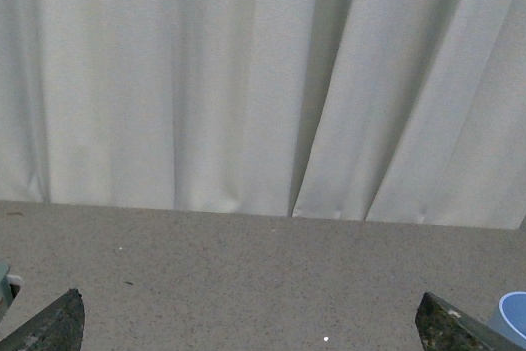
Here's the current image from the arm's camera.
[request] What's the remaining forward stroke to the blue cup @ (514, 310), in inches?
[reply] The approach-axis offset between the TCP and the blue cup @ (514, 310) is 8.3 inches.
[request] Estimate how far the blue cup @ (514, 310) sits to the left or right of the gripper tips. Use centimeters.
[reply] With respect to the gripper tips, the lateral displacement of the blue cup @ (514, 310) is 28.3 centimeters to the right.
